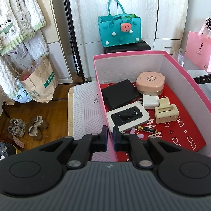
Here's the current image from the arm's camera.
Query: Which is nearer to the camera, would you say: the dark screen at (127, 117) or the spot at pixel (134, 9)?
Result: The dark screen at (127, 117).
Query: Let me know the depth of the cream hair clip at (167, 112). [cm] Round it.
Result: Around 24cm.
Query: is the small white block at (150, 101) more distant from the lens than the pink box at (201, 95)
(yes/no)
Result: Yes.
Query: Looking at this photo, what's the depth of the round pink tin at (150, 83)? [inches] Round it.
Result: Around 11in.
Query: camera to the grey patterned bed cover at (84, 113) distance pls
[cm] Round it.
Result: Around 30cm.
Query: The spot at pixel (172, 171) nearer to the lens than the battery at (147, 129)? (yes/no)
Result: Yes.
